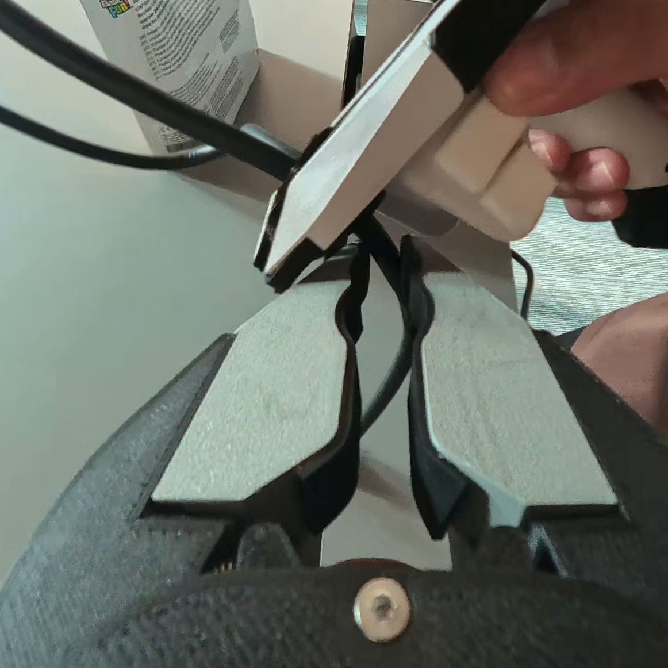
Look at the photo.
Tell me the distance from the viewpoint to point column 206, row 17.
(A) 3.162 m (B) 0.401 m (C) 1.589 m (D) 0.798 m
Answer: B
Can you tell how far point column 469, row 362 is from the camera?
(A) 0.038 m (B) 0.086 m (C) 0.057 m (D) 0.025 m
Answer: B
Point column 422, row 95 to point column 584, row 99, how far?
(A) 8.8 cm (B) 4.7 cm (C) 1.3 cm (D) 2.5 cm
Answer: B
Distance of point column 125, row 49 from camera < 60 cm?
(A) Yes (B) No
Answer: A
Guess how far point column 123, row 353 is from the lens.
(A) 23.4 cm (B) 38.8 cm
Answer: B
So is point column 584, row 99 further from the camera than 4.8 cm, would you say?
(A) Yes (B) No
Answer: A
